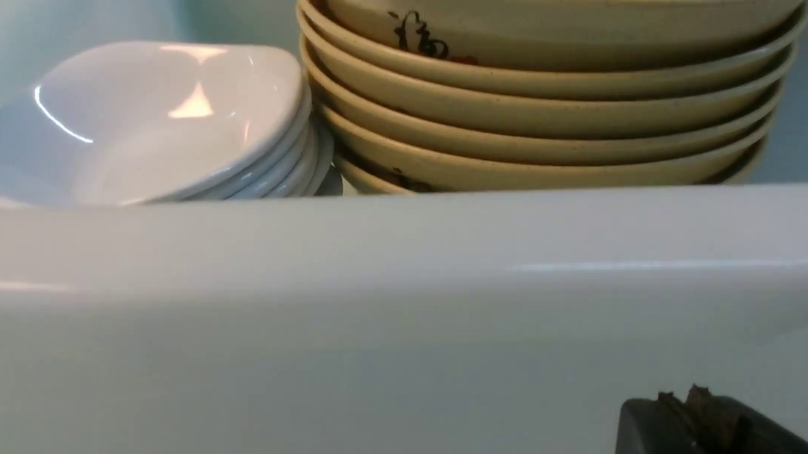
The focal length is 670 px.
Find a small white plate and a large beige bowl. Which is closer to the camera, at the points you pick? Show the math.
Small white plate: at (150, 116), depth ≈ 30.6 cm
Large beige bowl: at (519, 34), depth ≈ 24.4 cm
Compare the depths: 24.4 < 30.6
Closer: large beige bowl
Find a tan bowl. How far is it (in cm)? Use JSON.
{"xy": [715, 75], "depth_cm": 24.5}
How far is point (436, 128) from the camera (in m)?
0.275
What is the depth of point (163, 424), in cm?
18.2
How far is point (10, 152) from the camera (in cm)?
26.9
